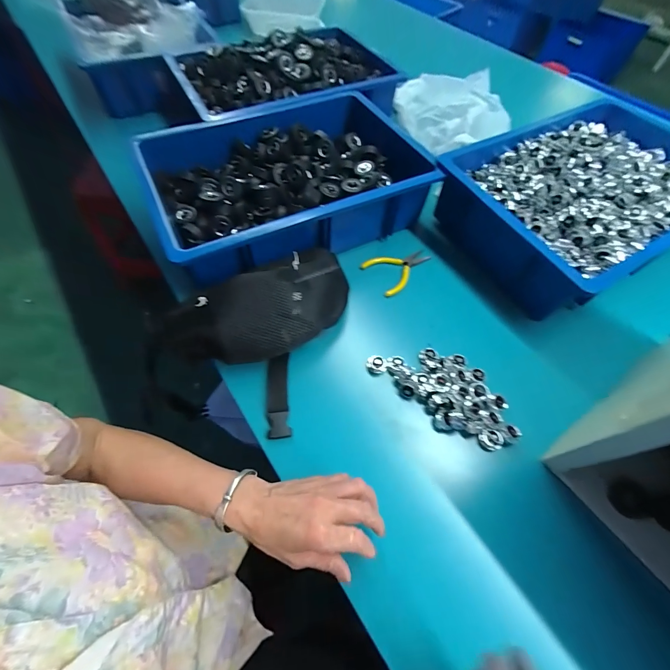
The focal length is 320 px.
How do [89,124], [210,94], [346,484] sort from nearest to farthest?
[346,484] < [210,94] < [89,124]

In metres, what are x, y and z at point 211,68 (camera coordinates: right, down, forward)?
(-0.261, -0.563, 0.673)

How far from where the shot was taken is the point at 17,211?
144.4 cm

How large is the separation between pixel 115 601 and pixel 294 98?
754 millimetres

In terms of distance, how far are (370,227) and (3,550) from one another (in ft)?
1.780

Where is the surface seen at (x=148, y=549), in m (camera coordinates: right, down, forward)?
(-0.154, 0.178, 0.263)

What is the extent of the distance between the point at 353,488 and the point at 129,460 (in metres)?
0.229

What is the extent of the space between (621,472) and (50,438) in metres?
0.557

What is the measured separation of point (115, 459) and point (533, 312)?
1.906ft

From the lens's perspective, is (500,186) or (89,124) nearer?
(500,186)

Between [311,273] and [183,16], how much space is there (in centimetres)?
73.4

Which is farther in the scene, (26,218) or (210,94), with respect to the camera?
(26,218)

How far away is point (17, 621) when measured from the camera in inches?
6.45

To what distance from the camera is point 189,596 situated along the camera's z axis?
0.979 feet

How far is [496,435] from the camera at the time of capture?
0.396 meters

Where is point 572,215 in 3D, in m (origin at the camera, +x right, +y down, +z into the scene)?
(0.382, -0.192, 0.513)

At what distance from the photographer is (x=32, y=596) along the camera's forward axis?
17.9 cm

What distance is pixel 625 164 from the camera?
1.683ft

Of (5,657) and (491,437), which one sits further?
(491,437)

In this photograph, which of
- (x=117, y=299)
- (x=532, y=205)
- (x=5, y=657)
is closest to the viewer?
(x=5, y=657)

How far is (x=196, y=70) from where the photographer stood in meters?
0.658

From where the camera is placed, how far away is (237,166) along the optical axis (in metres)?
0.584

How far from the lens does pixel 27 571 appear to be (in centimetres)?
17.4
